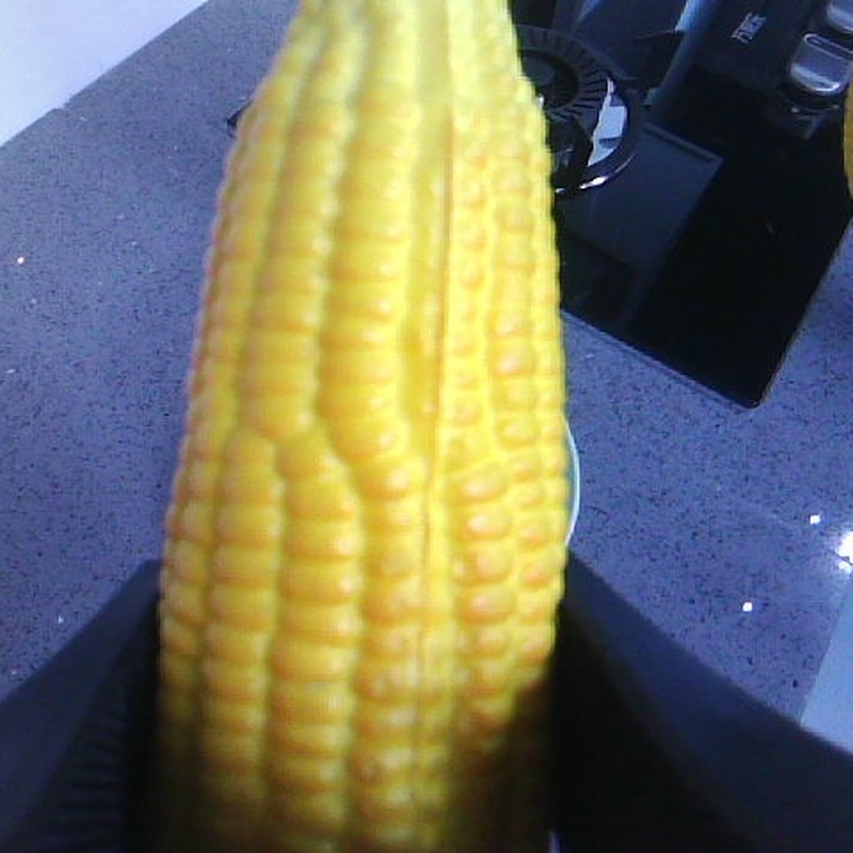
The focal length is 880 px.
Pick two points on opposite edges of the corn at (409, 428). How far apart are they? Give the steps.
True size ~ 4.2 cm
Edges: (189, 418), (563, 436)
Size in pixels = sqrt((563 - 189)**2 + (436 - 418)**2) = 374 px
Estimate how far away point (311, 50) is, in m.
0.10
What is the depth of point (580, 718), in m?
0.09
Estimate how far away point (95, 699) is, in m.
0.08
